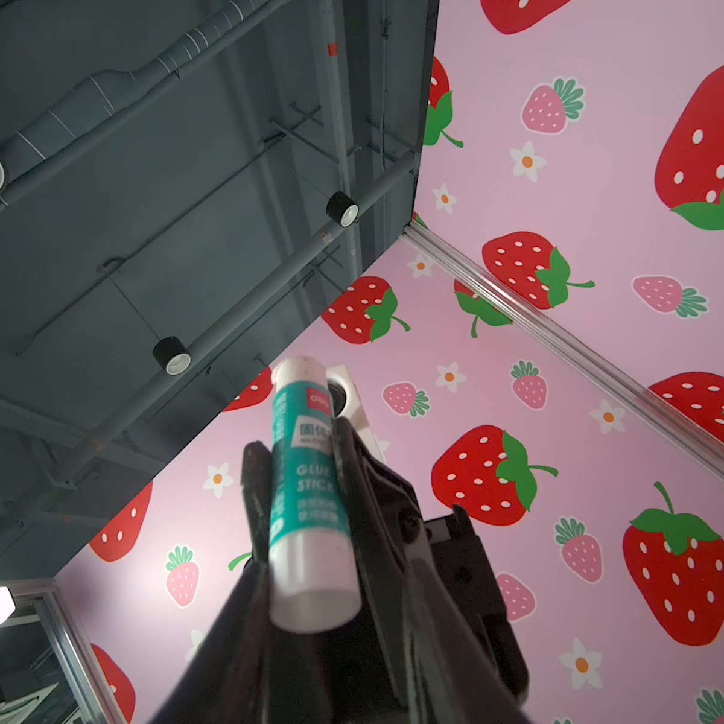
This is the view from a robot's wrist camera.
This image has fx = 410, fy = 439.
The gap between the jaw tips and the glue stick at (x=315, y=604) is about 1.5 cm.
